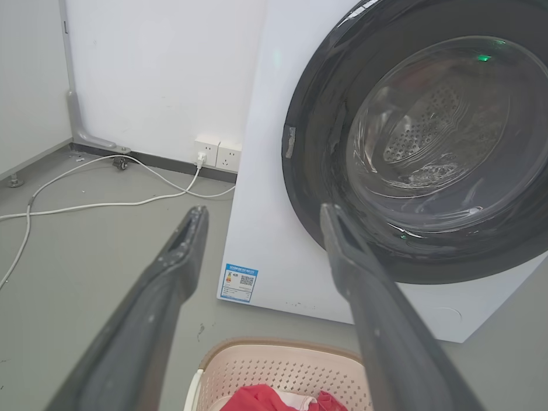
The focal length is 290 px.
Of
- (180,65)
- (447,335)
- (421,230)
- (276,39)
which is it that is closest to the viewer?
(276,39)

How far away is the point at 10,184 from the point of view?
0.910 m

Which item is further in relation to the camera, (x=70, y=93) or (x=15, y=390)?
(x=70, y=93)

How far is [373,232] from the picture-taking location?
1.625ft

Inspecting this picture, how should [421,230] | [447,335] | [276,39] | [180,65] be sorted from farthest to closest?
[180,65] > [447,335] > [421,230] > [276,39]

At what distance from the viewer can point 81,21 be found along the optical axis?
2.937 ft

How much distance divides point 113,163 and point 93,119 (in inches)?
7.33

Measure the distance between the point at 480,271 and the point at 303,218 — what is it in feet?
1.081

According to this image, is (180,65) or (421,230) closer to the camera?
(421,230)

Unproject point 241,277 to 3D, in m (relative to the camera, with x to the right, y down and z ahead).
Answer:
(-0.071, 0.154, 0.625)

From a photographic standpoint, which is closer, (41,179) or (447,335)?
(447,335)

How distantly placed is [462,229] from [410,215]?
0.284 feet

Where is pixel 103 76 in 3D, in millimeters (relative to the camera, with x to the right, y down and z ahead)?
(-619, -468, 997)

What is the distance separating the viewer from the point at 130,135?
44.48 inches

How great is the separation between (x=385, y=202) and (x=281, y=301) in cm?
32.7

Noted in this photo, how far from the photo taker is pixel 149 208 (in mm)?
963

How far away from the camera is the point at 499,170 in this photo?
0.465 meters

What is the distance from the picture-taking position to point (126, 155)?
1163mm

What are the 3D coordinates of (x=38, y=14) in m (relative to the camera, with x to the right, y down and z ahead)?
(-0.704, -0.570, 0.788)

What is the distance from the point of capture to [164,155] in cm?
117.5

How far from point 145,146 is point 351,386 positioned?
1.082m

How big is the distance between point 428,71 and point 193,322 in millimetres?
655

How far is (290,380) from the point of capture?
20.68 inches
